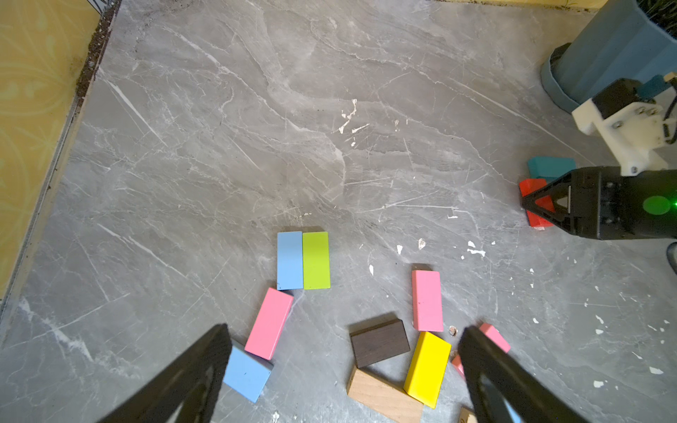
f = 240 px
Which way, right or left, should a helper shove the yellow block @ [426, 367], as seen by the camera, so the gap between it and the gripper shrinks?
A. left
B. right
Answer: A.
Ranked by vertical place in the image, with rank 1 nearest the top edge, which of the light blue block @ [290, 240] or the yellow block @ [426, 367] has the higher-numbered rank?
A. the light blue block
B. the yellow block
Answer: B.
A curtain is lowered over the photo from its top edge. Which of the yellow block @ [426, 367] or the light blue block @ [290, 240] gets covered first?
A. the light blue block
B. the yellow block
Answer: A.
Would a robot that believes the yellow block @ [426, 367] is further left than the pink block @ [264, 337] in this view be mistaken?
A. no
B. yes
Answer: B.
